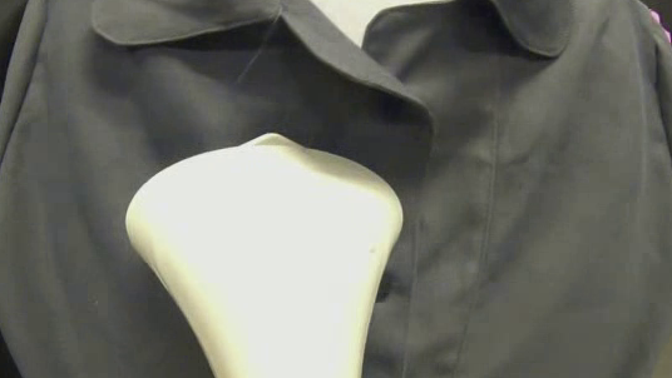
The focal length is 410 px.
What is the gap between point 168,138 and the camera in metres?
0.17

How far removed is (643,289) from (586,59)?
0.539 feet

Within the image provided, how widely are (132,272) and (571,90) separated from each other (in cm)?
23.7

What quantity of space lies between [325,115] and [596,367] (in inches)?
9.48

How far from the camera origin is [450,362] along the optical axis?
19.4cm

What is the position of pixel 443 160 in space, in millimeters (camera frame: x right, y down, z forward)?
(48, -16, 180)

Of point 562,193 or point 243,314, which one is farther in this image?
point 562,193

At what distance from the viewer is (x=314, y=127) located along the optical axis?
0.568ft

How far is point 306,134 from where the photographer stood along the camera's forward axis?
0.567 ft

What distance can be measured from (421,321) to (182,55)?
0.591ft

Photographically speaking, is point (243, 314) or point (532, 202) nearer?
point (243, 314)

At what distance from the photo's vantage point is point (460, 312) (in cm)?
19.1

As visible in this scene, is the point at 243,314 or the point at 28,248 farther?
the point at 28,248

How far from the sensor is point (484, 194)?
180 mm

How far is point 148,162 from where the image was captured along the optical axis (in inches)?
6.60

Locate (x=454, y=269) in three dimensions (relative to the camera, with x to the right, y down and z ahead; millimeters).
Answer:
(57, 42, 186)

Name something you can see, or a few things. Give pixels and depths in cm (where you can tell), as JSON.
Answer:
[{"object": "garment steamer", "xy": [276, 304]}, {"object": "grey shirt", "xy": [528, 228], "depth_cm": 19.0}]

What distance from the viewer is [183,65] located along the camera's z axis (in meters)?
0.17
